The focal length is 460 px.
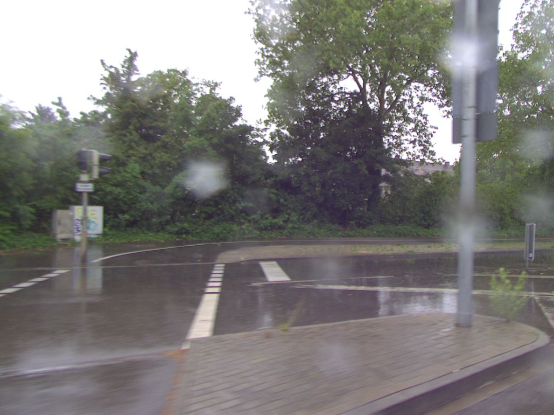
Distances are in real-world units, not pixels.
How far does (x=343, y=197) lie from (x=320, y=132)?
13.1ft

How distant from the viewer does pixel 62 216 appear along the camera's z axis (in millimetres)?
18131

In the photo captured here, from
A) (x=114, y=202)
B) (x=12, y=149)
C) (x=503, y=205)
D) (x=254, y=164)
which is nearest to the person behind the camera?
(x=12, y=149)

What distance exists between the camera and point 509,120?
2908 centimetres

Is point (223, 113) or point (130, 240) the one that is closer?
point (130, 240)

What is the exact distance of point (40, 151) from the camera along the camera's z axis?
1795 cm

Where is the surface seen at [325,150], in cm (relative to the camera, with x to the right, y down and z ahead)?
(239, -268, 2251)

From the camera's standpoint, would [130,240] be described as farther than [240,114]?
No

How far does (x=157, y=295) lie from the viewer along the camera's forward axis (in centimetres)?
2072

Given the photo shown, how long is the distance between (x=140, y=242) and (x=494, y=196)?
65.4ft

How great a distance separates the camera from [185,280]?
70.9 ft

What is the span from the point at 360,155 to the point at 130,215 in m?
11.4

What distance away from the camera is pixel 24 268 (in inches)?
673

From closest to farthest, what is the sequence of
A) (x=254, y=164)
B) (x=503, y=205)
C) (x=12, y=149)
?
(x=12, y=149), (x=254, y=164), (x=503, y=205)

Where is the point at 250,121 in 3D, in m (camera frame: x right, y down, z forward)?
(-1.37, -4.53, 25.63)

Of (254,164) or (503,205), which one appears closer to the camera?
(254,164)

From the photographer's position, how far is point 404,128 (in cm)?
2440

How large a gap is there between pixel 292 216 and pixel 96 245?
330 inches

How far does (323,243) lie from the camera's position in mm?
18465

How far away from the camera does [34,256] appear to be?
720 inches

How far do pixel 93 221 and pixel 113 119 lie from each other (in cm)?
680

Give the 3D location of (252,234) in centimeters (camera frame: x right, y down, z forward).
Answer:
(-107, 119, 2155)

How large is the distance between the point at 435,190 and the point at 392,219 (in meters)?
2.88
